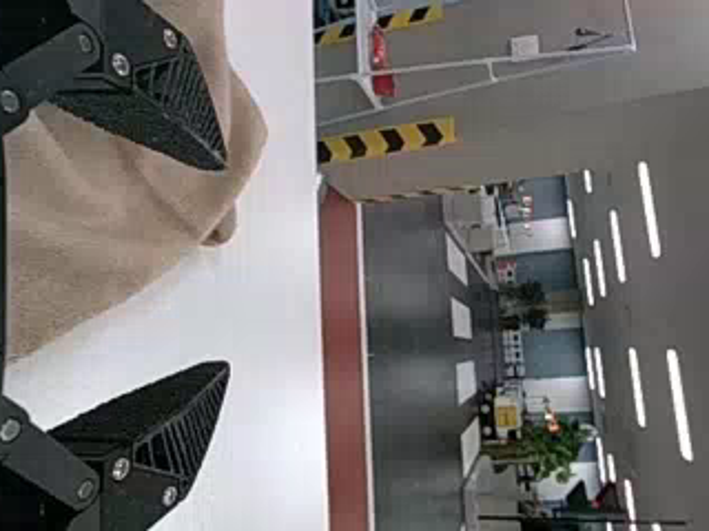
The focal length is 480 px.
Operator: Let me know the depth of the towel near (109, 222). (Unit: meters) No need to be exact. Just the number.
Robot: 0.3
